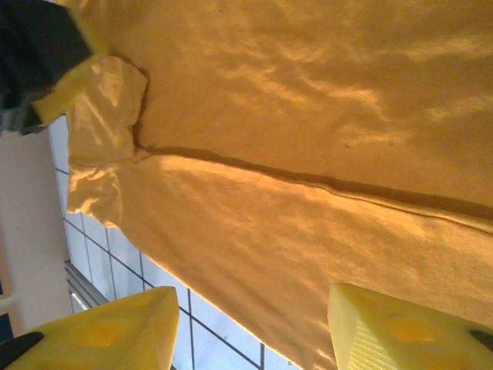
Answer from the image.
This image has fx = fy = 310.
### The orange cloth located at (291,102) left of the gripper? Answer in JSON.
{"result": false}

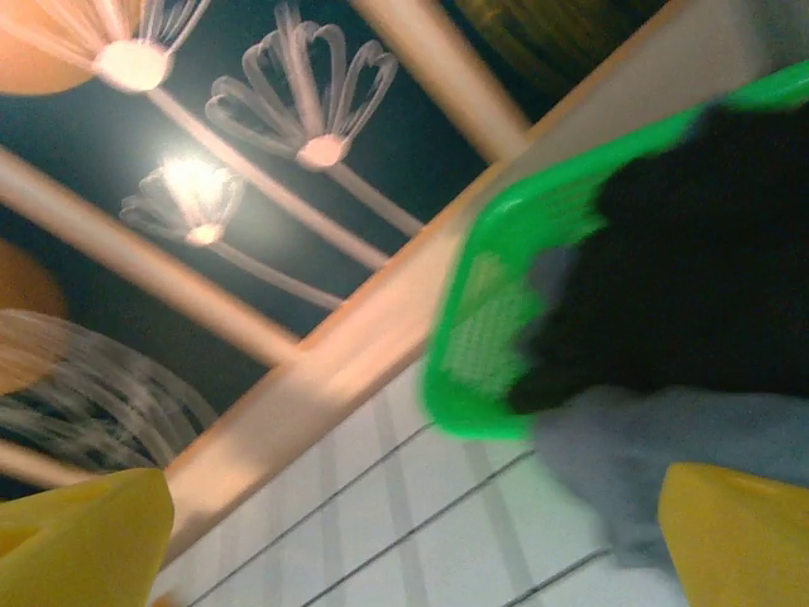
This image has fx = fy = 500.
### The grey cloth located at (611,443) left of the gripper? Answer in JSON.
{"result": false}

